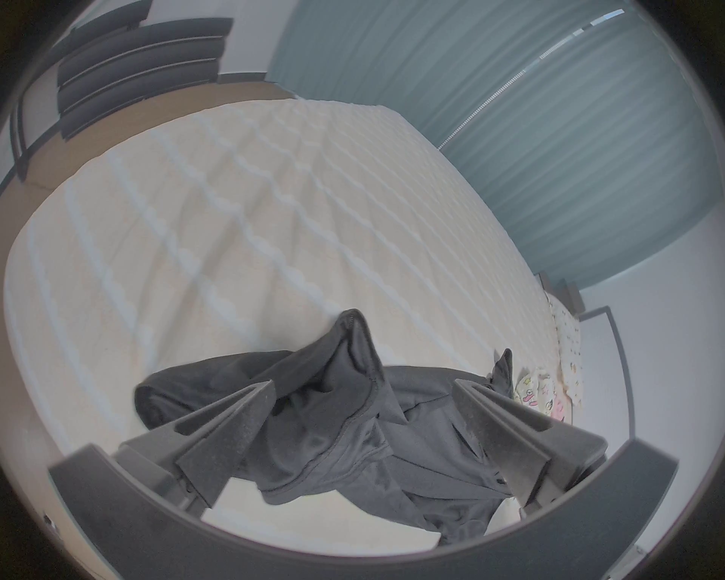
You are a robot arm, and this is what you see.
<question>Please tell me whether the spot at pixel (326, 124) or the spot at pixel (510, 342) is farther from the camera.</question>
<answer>I'd go with the spot at pixel (510, 342).</answer>
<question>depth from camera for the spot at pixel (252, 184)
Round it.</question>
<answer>Somewhere near 22 cm.</answer>
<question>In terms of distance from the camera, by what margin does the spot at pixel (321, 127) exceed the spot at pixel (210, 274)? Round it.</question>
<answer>Roughly 21 cm.</answer>
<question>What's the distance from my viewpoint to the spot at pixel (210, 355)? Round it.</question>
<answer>Estimated at 14 cm.</answer>
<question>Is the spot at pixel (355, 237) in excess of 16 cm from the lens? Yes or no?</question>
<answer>yes</answer>
